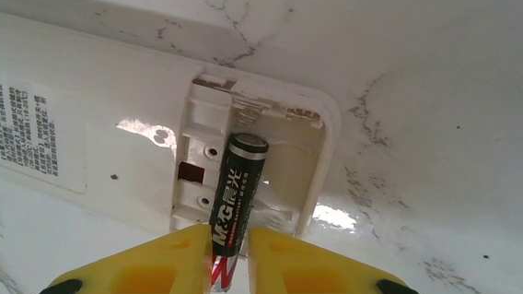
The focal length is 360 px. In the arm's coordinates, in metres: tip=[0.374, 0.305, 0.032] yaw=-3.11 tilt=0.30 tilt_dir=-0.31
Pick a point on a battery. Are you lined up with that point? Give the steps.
Battery: at (238, 193)
Where the gripper would land: (232, 238)
Error right in the picture ≈ 0.001 m
Error up in the picture ≈ 0.013 m
Picture right, in the arm's axes = (cos(yaw), sin(yaw)) = (cos(-3.11), sin(-3.11)) = (-1.000, -0.032)
Picture up, in the arm's axes = (-sin(yaw), cos(yaw)) = (0.032, -1.000)
Move = error right · picture right + error up · picture up = 0.001 · (-1.000, -0.032) + 0.013 · (0.032, -1.000) = (-0.001, -0.013) m
Target = tip + move = (0.374, 0.305) + (-0.001, -0.013) = (0.373, 0.292) m
Length of the move = √((-0.001)² + (-0.013)²) = 0.013 m
Lined up (within 0.02 m)? 0.013 < 0.02, so yes
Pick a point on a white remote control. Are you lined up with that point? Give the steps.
White remote control: at (72, 128)
Where the gripper would land: (232, 238)
Error right in the picture ≈ -0.044 m
Error up in the picture ≈ 0.026 m
Picture right, in the arm's axes = (cos(yaw), sin(yaw)) = (cos(-3.11), sin(-3.11)) = (-1.000, -0.032)
Picture up, in the arm's axes = (-sin(yaw), cos(yaw)) = (0.032, -1.000)
Move = error right · picture right + error up · picture up = -0.044 · (-1.000, -0.032) + 0.026 · (0.032, -1.000) = (0.045, -0.025) m
Target = tip + move = (0.374, 0.305) + (0.045, -0.025) = (0.419, 0.280) m
Length of the move = √(0.045² + (-0.025)²) = 0.051 m
Lined up (within 0.02 m)? 0.051 ≥ 0.02, so no
